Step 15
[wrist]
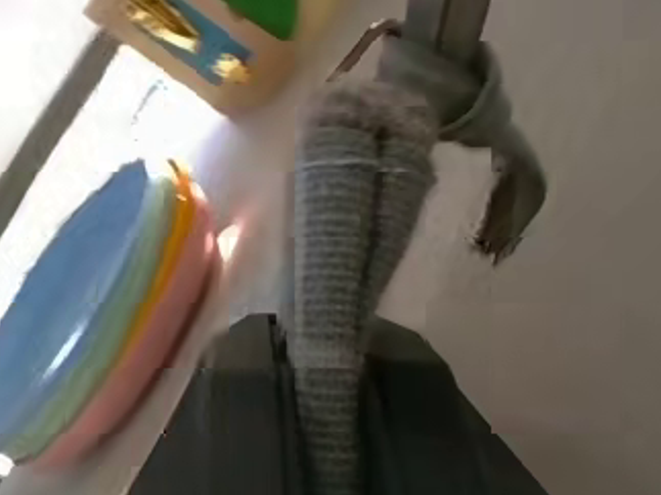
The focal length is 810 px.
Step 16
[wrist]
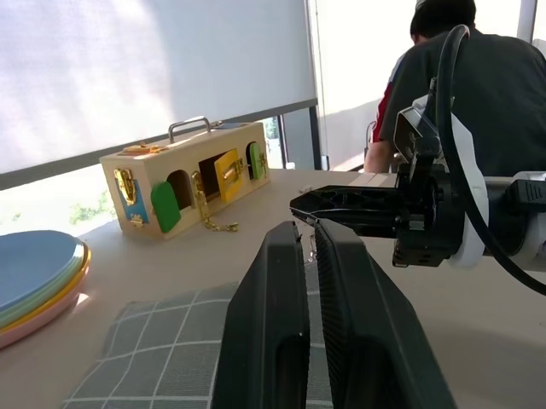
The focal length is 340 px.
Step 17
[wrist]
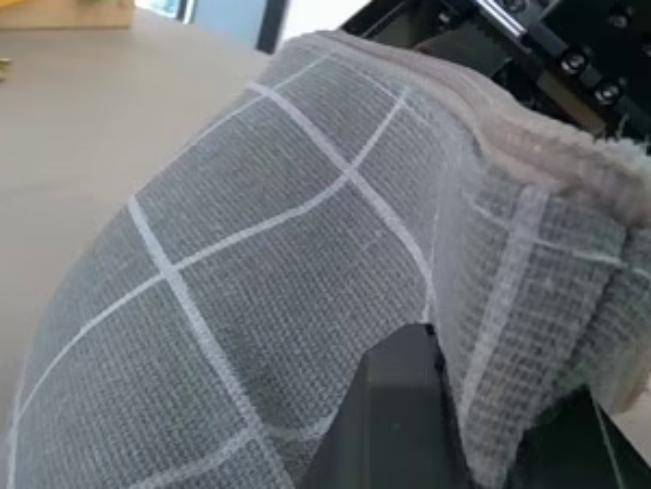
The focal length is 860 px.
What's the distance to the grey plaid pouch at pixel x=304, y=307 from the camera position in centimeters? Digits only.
11.5

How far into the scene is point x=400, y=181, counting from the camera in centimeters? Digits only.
12.3

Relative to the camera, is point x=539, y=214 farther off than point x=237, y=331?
no

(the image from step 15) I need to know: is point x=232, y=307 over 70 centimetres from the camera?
no

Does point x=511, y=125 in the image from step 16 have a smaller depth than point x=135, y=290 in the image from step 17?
no

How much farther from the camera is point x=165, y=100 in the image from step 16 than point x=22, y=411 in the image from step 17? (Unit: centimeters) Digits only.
76.1

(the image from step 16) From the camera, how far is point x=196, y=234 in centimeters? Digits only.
52.1

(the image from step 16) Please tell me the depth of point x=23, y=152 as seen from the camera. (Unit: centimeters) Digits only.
66.4

